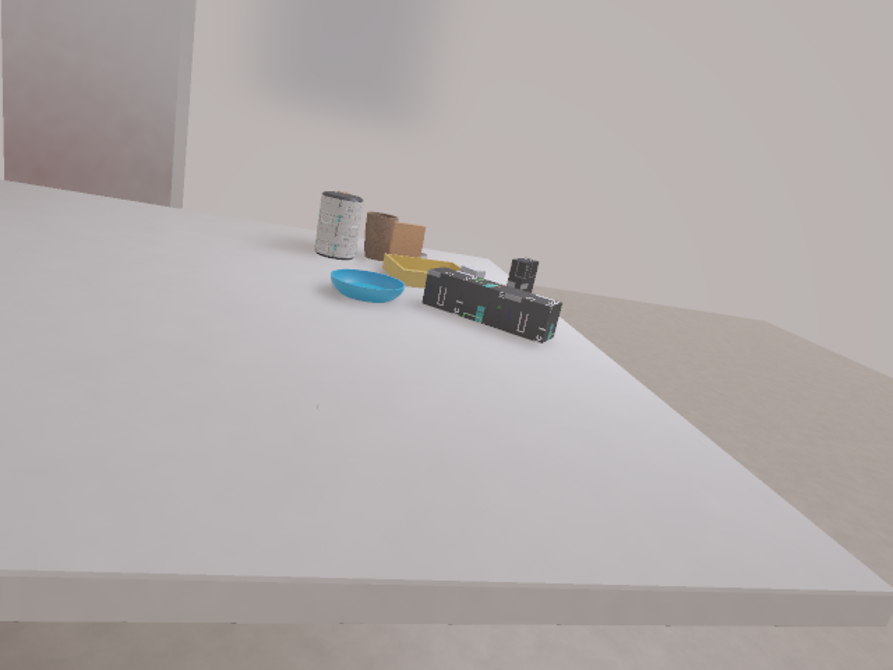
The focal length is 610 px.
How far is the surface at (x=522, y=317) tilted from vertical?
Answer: 0 degrees.
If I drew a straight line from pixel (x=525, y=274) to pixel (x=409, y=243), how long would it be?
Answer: 9.0 inches.
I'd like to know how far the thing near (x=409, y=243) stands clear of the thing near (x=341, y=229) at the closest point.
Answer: 2.3 inches.
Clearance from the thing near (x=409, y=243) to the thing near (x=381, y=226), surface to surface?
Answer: 0.8 inches.
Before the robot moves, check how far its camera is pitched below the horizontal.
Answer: 17 degrees.
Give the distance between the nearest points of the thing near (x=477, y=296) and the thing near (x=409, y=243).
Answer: 8.0 inches.
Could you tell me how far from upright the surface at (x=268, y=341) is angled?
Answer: 90 degrees.
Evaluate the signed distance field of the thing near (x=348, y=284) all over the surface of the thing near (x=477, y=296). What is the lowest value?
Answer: 1.2 inches.
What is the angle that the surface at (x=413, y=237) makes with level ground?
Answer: 90 degrees.
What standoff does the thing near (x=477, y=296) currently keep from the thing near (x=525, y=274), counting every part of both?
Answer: 5.5 inches.
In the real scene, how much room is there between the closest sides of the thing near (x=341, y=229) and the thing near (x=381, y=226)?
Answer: 0.8 inches.
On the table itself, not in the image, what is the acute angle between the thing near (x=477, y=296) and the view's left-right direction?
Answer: 29 degrees.
